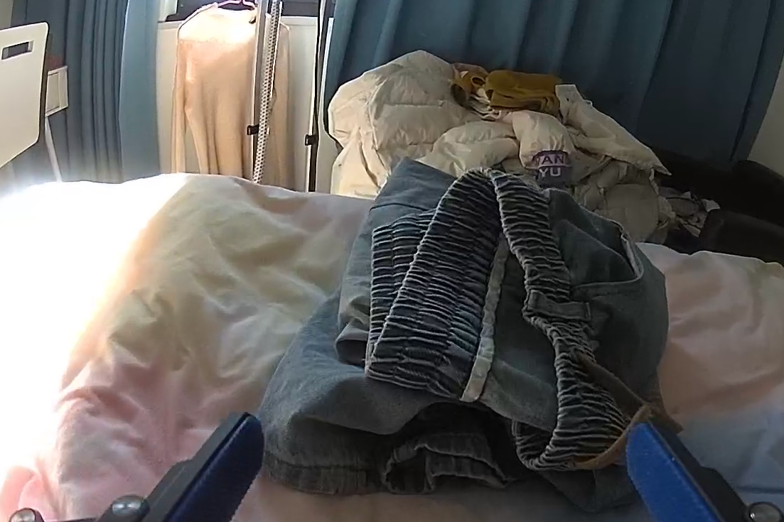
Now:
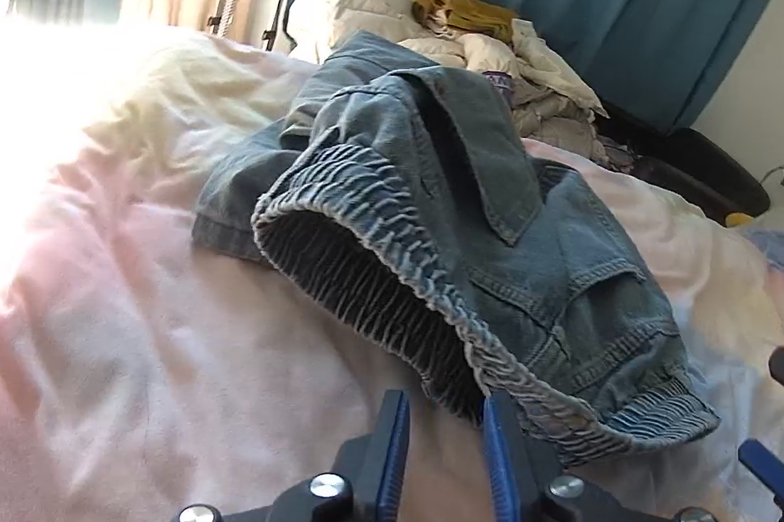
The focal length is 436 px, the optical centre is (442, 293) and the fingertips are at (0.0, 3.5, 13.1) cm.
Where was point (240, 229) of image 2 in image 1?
[308, 465]
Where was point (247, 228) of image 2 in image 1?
[316, 463]
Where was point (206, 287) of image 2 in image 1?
out of view
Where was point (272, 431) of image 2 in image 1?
out of view
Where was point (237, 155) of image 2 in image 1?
[293, 375]
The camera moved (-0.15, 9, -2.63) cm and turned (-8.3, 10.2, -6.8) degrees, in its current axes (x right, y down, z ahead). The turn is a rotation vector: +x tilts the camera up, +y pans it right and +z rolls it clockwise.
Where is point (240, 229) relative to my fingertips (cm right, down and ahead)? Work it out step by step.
In image 1: (308, 465)
Lens distortion: too large to triangulate
Estimated depth ~ 23.8 cm
Right of the camera ~ -12.1 cm
Down from the camera ~ -3.8 cm
Offset = (right, down, depth) - fingertips = (-12.1, -3.8, 23.8) - (0.0, 3.5, 13.1) = (-12.1, -7.3, 10.7) cm
Between the fingers? no
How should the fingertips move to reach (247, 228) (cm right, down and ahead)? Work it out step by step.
In image 1: (316, 463)
Lens distortion: too large to triangulate
Estimated depth ~ 24.1 cm
Right of the camera ~ -11.7 cm
Down from the camera ~ -3.9 cm
Offset = (right, down, depth) - fingertips = (-11.7, -3.9, 24.1) - (0.0, 3.5, 13.1) = (-11.7, -7.4, 11.0) cm
Between the fingers? no
